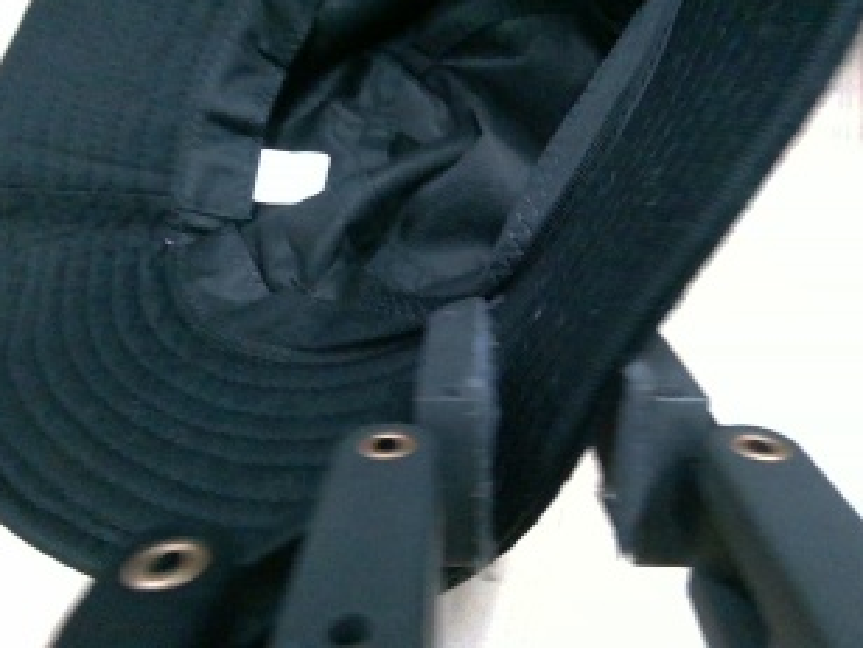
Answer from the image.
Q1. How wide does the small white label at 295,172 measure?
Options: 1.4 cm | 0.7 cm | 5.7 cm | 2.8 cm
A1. 2.8 cm

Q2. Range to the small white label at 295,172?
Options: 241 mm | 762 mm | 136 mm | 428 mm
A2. 241 mm

